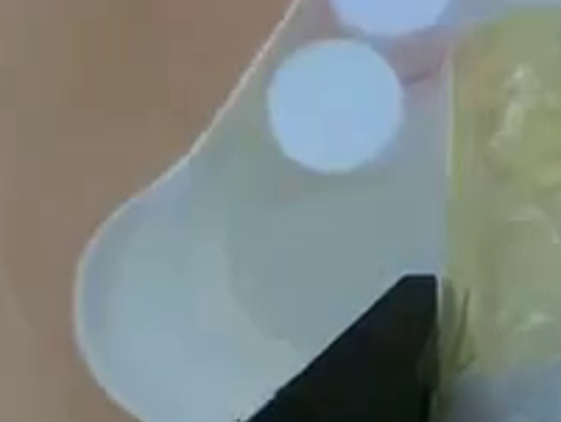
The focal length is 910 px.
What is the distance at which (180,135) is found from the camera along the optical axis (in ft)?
0.818

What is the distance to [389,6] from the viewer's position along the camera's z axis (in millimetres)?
176

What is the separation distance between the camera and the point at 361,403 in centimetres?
7.3

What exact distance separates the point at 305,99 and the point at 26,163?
10.3 centimetres

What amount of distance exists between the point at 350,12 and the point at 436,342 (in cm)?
10.1

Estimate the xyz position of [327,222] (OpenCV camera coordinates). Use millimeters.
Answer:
(13, 3, 240)

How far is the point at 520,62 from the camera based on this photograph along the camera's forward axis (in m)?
0.128

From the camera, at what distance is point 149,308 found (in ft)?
0.662

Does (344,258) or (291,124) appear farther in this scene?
(344,258)

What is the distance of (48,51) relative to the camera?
253 millimetres

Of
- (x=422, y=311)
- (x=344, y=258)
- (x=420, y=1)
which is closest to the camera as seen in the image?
(x=422, y=311)

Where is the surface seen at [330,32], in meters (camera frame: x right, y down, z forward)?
(0.011, -0.036, 0.184)

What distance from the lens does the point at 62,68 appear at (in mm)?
252

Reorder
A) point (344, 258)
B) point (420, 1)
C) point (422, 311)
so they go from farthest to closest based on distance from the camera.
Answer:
point (344, 258)
point (420, 1)
point (422, 311)

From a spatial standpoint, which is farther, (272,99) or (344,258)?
(344,258)

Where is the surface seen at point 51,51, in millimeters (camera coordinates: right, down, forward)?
(-58, -42, 252)

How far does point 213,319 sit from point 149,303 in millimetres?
24

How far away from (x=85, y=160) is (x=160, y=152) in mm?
19

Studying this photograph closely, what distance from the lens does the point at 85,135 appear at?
0.825ft

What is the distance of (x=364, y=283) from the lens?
0.239m

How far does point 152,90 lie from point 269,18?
36 mm

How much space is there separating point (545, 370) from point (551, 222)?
24 mm
